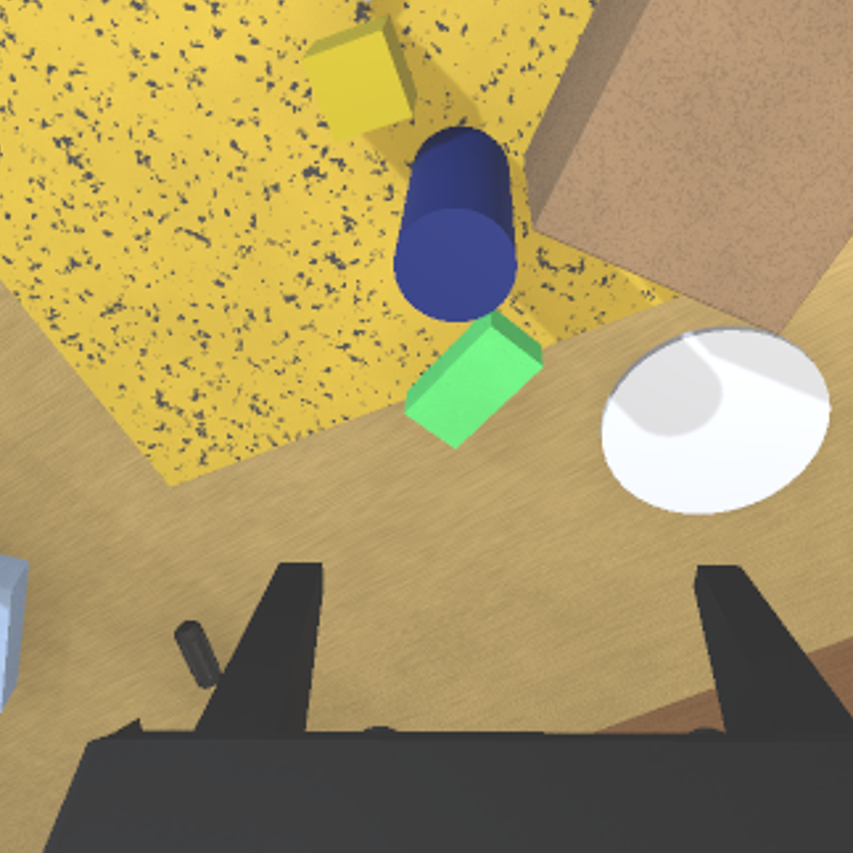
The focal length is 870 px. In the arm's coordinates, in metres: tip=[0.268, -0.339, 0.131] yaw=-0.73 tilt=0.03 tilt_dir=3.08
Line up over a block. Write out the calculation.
Block: pixel (360, 77)
Spot straight below the gripper: (497, 252)
Offset right in the picture ≈ -0.043 m
Offset up in the picture ≈ 0.035 m
Picture right, in the arm's axes = (cos(yaw), sin(yaw)) = (cos(-0.73), sin(-0.73)) = (0.745, -0.667)
Picture up, in the arm's axes = (-sin(yaw), cos(yaw)) = (0.667, 0.745)
Move = offset right × picture right + offset up × picture up = -0.043 × (0.745, -0.667) + 0.035 × (0.667, 0.745) = (-0.009, 0.055) m
New position = tip + move = (0.268, -0.339) + (-0.009, 0.055) = (0.259, -0.284) m
Distance to move = √((-0.009)² + 0.055²) = 0.056 m
Already lined up (within 0.02 m)? 0.056 ≥ 0.02, so no
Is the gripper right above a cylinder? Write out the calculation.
Cylinder: pixel (458, 228)
Spot straight below the gripper: (497, 252)
Offset right in the picture ≈ -0.012 m
Offset up in the picture ≈ 0.007 m
Picture right, in the arm's axes = (cos(yaw), sin(yaw)) = (cos(-0.73), sin(-0.73)) = (0.745, -0.667)
Picture up, in the arm's axes = (-sin(yaw), cos(yaw)) = (0.667, 0.745)
Move = offset right × picture right + offset up × picture up = -0.012 × (0.745, -0.667) + 0.007 × (0.667, 0.745) = (-0.004, 0.013) m
New position = tip + move = (0.268, -0.339) + (-0.004, 0.013) = (0.264, -0.326) m
Distance to move = √((-0.004)² + 0.013²) = 0.014 m
Lined up (within 0.02 m)? 0.014 < 0.02, so yes
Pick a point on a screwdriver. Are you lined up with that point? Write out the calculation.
Screwdriver: pixel (199, 653)
Spot straight below the gripper: (497, 252)
Offset right in the picture ≈ -0.142 m
Offset up in the picture ≈ -0.255 m
Picture right, in the arm's axes = (cos(yaw), sin(yaw)) = (cos(-0.73), sin(-0.73)) = (0.745, -0.667)
Picture up, in the arm's axes = (-sin(yaw), cos(yaw)) = (0.667, 0.745)
Move = offset right × picture right + offset up × picture up = -0.142 × (0.745, -0.667) + (-0.255) × (0.667, 0.745) = (-0.276, -0.095) m
New position = tip + move = (0.268, -0.339) + (-0.276, -0.095) = (-0.008, -0.434) m
Distance to move = √((-0.276)² + (-0.095)²) = 0.292 m
Lined up (within 0.02 m)? 0.292 ≥ 0.02, so no
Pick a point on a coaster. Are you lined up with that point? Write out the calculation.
Coaster: pixel (714, 418)
Spot straight below the gripper: (497, 252)
Offset right in the picture ≈ 0.098 m
Offset up in the picture ≈ -0.107 m
Picture right, in the arm's axes = (cos(yaw), sin(yaw)) = (cos(-0.73), sin(-0.73)) = (0.745, -0.667)
Picture up, in the arm's axes = (-sin(yaw), cos(yaw)) = (0.667, 0.745)
Move = offset right × picture right + offset up × picture up = 0.098 × (0.745, -0.667) + (-0.107) × (0.667, 0.745) = (0.002, -0.145) m
New position = tip + move = (0.268, -0.339) + (0.002, -0.145) = (0.270, -0.484) m
Distance to move = √(0.002² + (-0.145)²) = 0.145 m
Lined up (within 0.02 m)? 0.145 ≥ 0.02, so no
